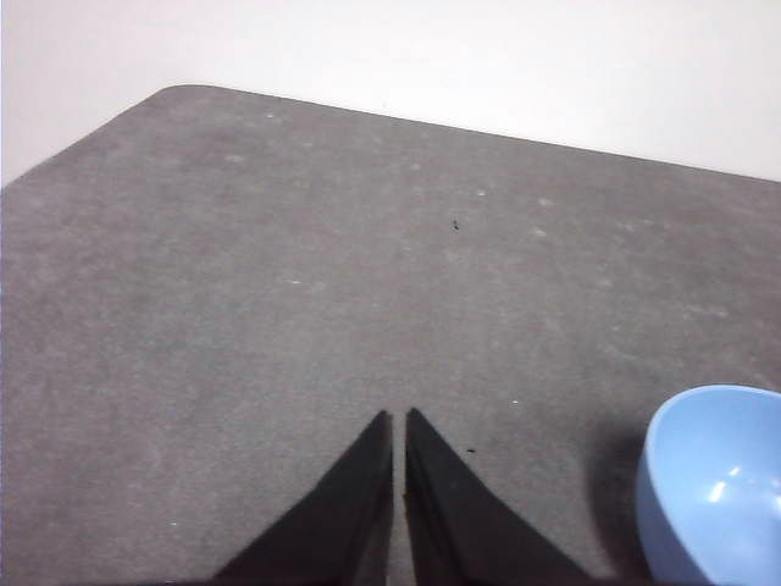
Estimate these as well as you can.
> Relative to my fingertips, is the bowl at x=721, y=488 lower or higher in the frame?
Lower
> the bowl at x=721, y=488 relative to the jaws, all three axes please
Right by 0.151 metres, then down by 0.107 metres, then forward by 0.108 metres
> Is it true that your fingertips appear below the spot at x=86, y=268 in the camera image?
Yes
